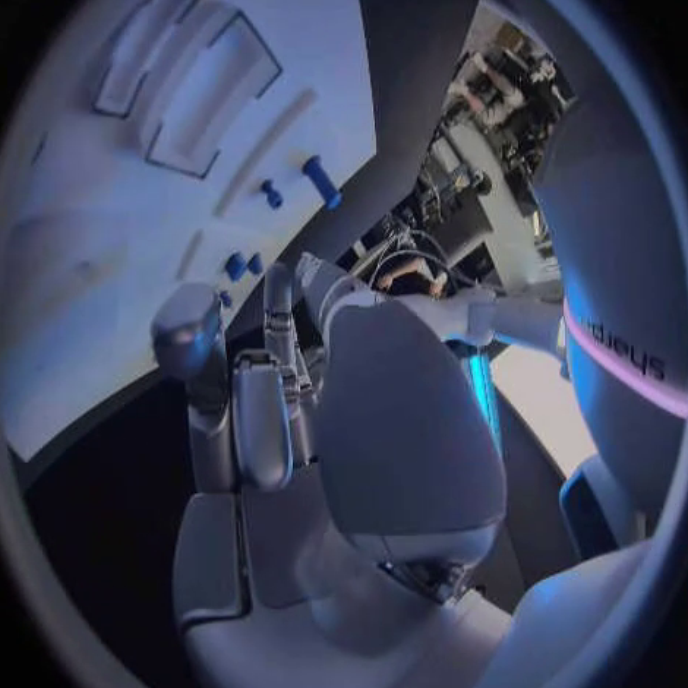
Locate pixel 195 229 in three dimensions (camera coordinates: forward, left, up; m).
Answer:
(0.120, 0.118, 0.074)

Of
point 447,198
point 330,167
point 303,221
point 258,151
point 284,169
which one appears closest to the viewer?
point 258,151

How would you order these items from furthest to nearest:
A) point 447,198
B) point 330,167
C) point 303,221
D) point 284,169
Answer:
point 447,198 → point 303,221 → point 330,167 → point 284,169

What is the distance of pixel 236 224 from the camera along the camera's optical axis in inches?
6.17

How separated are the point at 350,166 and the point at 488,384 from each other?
2.779 ft

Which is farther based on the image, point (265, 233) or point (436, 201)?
point (436, 201)

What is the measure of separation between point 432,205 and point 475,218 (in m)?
0.34

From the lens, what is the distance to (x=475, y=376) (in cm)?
76.1

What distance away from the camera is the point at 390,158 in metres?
0.27

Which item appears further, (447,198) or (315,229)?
(447,198)

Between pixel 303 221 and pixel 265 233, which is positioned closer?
pixel 265 233

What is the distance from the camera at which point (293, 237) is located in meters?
0.28

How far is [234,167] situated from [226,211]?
0.04 m

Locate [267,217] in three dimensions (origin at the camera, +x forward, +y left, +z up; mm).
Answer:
(185, 82, 109)

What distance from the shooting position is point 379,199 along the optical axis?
432 millimetres

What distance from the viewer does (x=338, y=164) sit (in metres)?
0.20

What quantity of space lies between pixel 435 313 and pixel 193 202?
44.5cm

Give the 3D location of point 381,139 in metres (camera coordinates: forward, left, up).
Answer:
(0.208, -0.051, 0.219)

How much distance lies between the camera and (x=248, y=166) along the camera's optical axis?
11.3 centimetres

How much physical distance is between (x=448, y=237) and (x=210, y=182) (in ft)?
5.26

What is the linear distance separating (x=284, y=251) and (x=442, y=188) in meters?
1.49

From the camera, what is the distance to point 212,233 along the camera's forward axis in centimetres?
14.1

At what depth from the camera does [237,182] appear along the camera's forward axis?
11.8 centimetres
